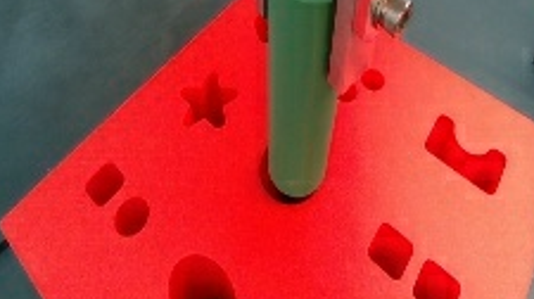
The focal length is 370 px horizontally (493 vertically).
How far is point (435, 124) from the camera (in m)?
0.231
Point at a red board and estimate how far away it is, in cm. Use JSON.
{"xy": [404, 281], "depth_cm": 17.8}
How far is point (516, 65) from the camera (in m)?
0.322
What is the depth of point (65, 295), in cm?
17.7
